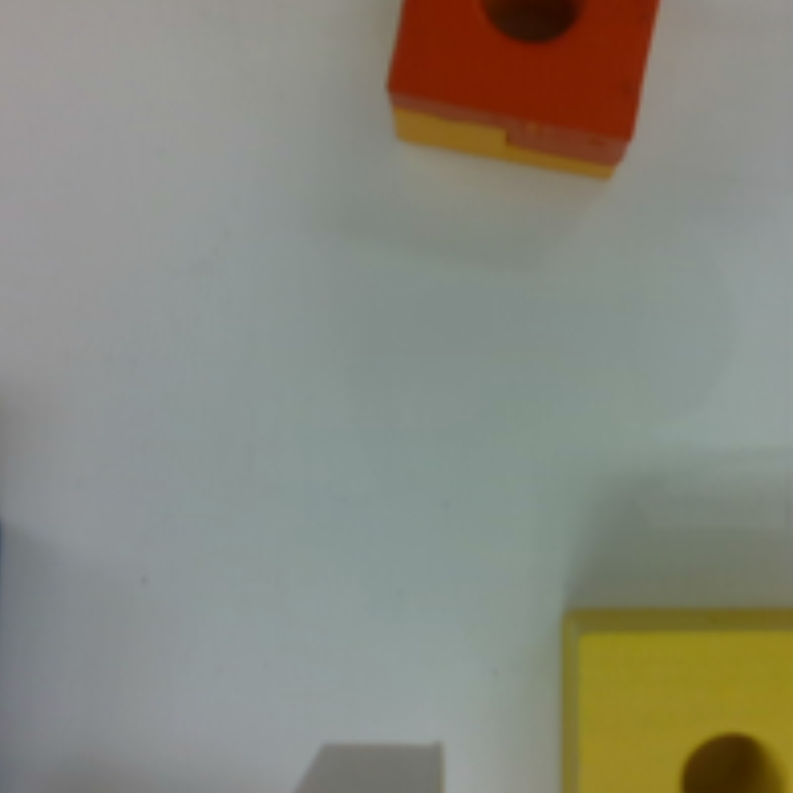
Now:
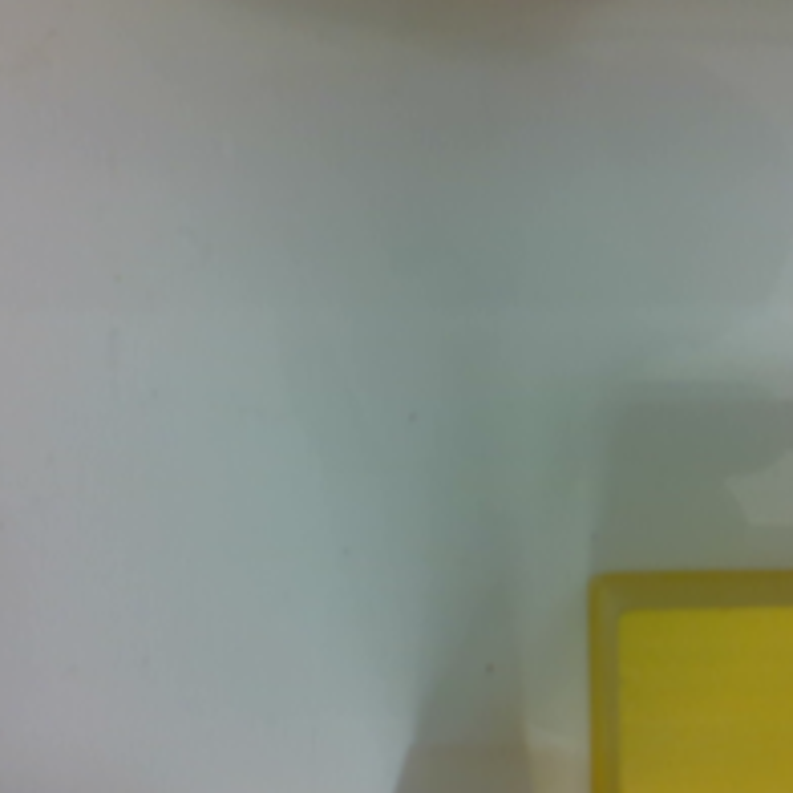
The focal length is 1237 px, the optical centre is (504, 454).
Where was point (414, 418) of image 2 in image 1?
[446, 504]
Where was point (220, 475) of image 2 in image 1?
[317, 540]
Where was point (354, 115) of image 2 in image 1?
[411, 305]
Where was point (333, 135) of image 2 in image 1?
[397, 318]
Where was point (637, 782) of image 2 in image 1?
[589, 739]
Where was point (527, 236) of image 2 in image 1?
[524, 386]
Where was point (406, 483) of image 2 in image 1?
[440, 547]
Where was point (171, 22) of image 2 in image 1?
[293, 243]
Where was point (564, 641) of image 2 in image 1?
[543, 654]
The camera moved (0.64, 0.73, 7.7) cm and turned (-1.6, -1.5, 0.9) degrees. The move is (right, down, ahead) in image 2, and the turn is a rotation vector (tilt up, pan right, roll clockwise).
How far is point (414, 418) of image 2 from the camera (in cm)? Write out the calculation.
Same point in image 1: (446, 504)
Lens distortion: small
With the camera's turn undone = (446, 504) rotated by (1.6, 1.5, -0.9) degrees = (479, 470)
Shift in x = 479 - 414 = 65 px
Pixels from centre = 479 - 504 = -25 px
Depth = (focal length × move right - pixels from centre × move ahead) / shift = (1237 × 0.64 - (-25) × 7.7) / 65 = (791.68 - (-192.5)) / 65 = 984.18 / 65 = 15.1 cm
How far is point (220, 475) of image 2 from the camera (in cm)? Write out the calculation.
Same point in image 1: (317, 540)
Lens distortion: small
With the camera's turn undone = (317, 540) rotated by (1.6, 1.5, -0.9) degrees = (351, 508)
Shift in x = 351 - 220 = 131 px
Pixels from centre = 351 - 504 = -153 px
Depth = (focal length × move right - pixels from centre × move ahead) / shift = (1237 × 0.64 - (-153) × 7.7) / 131 = (791.68 - (-1178.1)) / 131 = 1969.78 / 131 = 15.0 cm
